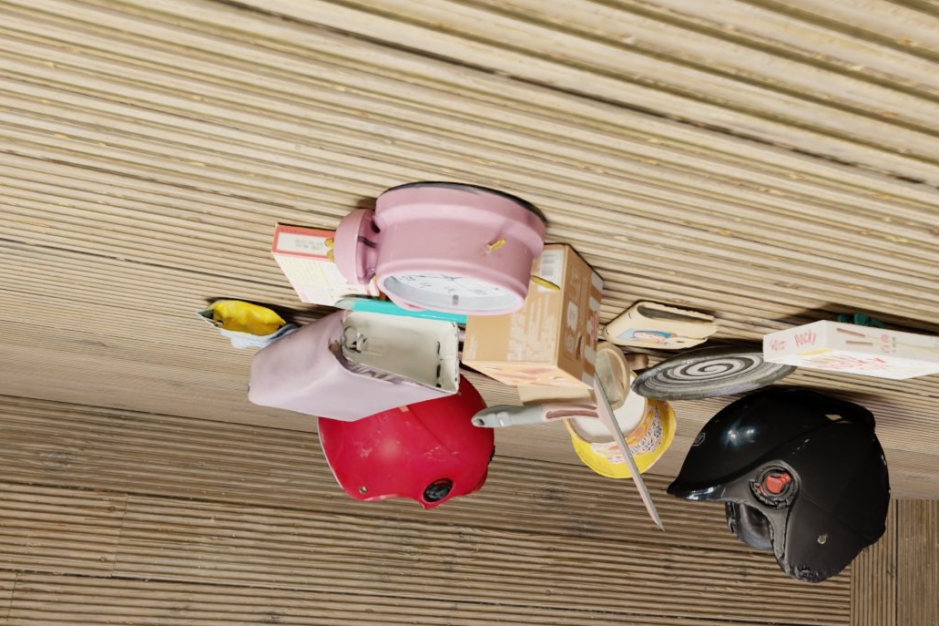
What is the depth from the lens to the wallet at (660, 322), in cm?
79.6
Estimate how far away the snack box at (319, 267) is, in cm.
70.3
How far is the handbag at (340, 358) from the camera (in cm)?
87.7
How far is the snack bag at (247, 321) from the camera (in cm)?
98.6
